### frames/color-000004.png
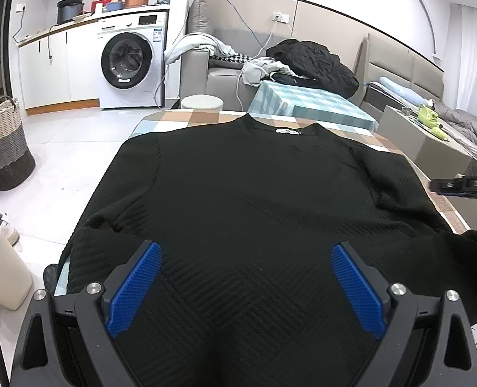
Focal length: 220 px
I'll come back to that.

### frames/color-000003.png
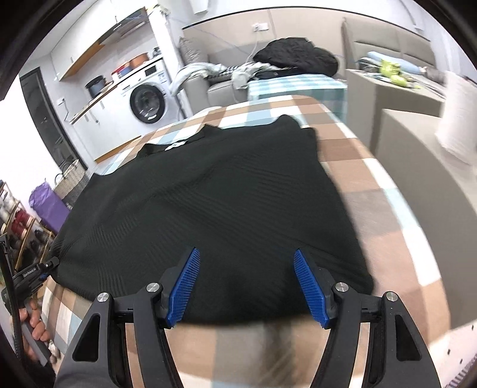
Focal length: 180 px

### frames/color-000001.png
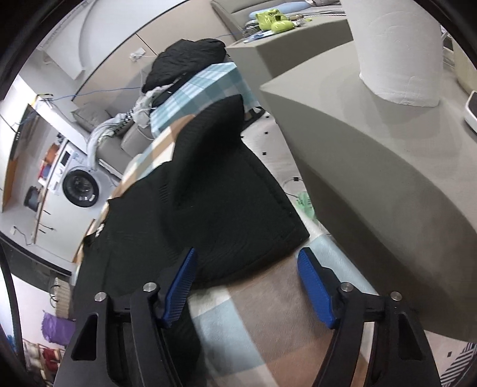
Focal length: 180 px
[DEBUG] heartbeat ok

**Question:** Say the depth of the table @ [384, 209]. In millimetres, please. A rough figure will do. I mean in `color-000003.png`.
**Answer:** 173 mm.

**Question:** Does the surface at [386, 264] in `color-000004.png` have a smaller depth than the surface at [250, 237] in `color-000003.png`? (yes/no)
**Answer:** No.

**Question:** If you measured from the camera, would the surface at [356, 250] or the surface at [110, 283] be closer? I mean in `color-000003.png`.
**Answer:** The surface at [356, 250].

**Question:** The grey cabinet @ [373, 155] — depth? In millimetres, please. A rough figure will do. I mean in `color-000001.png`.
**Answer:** 106 mm.

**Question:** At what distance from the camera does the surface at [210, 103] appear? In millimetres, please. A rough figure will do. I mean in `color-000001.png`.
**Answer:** 913 mm.

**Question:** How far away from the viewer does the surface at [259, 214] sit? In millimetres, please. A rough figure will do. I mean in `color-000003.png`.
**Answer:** 201 mm.

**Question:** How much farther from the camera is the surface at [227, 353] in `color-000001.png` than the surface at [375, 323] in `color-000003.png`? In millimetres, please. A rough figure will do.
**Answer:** 64 mm.

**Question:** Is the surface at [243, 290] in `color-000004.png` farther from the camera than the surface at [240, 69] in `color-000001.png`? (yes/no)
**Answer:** No.

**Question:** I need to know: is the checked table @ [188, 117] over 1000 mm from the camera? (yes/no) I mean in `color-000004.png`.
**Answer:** No.

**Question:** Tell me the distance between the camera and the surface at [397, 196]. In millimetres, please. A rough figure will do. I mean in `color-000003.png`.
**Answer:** 179 mm.

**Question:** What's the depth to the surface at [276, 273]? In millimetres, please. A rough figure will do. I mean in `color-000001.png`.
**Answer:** 139 mm.

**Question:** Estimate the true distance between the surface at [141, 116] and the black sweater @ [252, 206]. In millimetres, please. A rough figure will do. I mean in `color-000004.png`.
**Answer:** 1979 mm.

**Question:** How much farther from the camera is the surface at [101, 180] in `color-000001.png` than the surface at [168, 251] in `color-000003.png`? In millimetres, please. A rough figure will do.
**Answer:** 1517 mm.

